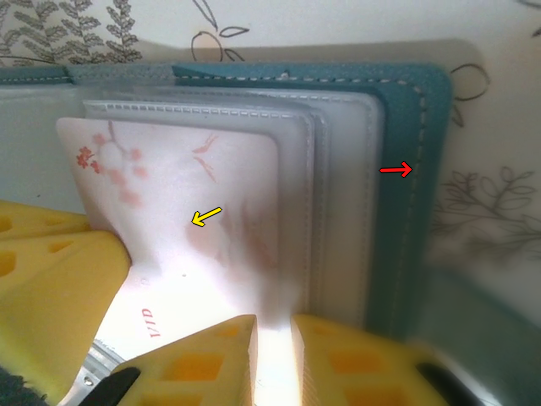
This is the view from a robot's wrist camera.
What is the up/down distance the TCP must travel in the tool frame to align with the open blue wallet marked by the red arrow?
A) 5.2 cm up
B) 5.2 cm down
A
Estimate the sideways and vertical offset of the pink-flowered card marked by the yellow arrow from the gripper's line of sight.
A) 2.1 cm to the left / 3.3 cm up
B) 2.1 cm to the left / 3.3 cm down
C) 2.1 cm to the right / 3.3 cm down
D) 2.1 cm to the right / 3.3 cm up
A
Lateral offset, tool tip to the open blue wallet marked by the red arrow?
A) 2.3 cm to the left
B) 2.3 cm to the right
B
